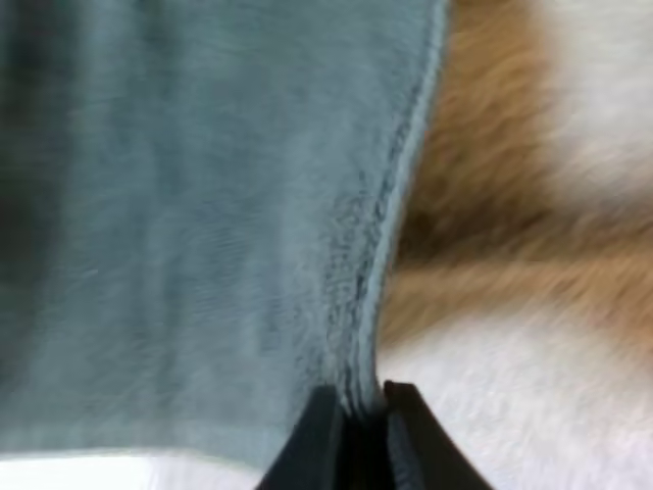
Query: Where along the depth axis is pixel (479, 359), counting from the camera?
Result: Depth: 21.1cm.
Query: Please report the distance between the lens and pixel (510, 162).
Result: About 18.7cm from the camera.
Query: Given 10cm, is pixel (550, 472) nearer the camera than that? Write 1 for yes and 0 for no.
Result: 0
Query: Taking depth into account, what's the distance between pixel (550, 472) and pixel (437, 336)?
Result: 5.8cm or so.
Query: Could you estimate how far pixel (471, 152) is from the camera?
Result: That's 19.2cm.
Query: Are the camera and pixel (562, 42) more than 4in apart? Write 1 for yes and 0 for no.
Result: 1
